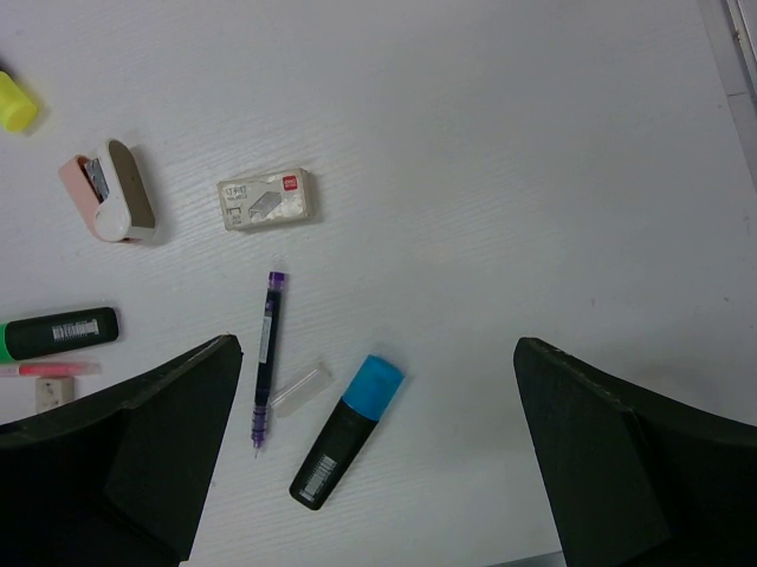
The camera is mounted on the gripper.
If each object's y is its pixel distance from the top edge of the image, which is nearer zero, the stapler near (x=103, y=186) or the blue cap near (x=376, y=380)? Answer: the stapler
Trading the positions of the blue cap near (x=376, y=380) and the stapler near (x=103, y=186), which of them, the stapler near (x=103, y=186) or the blue cap near (x=376, y=380), moves to the left? Answer: the blue cap
Which sideways error, right or left from the camera's view, does the stapler near (x=103, y=186) have when the gripper is the reference? Answer: left
